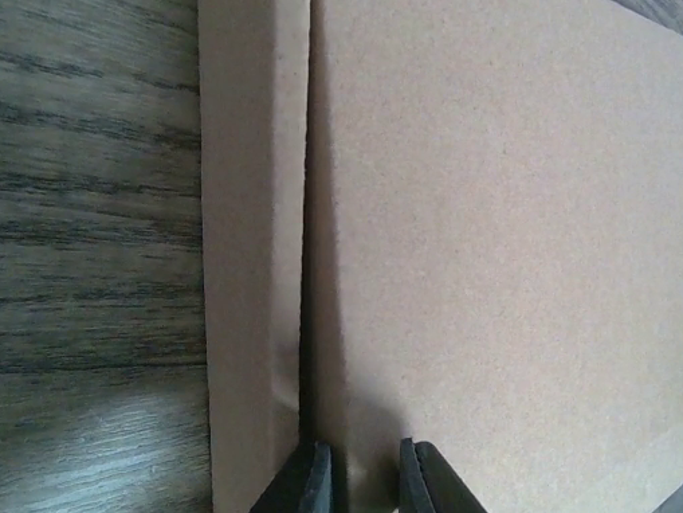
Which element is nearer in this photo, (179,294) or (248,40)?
(248,40)

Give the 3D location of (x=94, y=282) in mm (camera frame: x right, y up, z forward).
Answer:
(-45, -5, 98)

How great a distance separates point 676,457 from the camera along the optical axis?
18.6cm

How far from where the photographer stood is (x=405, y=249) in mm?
96

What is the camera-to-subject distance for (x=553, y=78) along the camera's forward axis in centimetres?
12.5

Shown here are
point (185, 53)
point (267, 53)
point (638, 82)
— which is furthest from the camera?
point (638, 82)

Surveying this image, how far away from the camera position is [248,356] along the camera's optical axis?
9.4 centimetres

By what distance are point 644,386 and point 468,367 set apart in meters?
0.094

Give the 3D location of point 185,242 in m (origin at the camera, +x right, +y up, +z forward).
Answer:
(-0.031, 0.003, 0.107)

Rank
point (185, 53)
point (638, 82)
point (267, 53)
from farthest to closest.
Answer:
point (638, 82) > point (185, 53) > point (267, 53)

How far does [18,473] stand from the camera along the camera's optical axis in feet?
0.309

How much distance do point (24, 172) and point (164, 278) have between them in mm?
30

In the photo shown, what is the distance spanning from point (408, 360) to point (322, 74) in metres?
0.052

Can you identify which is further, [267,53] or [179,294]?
[179,294]

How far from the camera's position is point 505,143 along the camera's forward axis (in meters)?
0.114

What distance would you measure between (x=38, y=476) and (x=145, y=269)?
1.68 inches

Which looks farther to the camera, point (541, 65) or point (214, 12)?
point (541, 65)

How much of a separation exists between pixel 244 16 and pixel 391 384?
0.067 meters

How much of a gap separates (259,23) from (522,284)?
0.078 meters

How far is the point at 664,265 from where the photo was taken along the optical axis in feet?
0.559

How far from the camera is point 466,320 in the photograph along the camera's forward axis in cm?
10.7

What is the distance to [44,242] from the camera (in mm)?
92

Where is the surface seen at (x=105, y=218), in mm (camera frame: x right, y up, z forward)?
(-43, 7, 97)
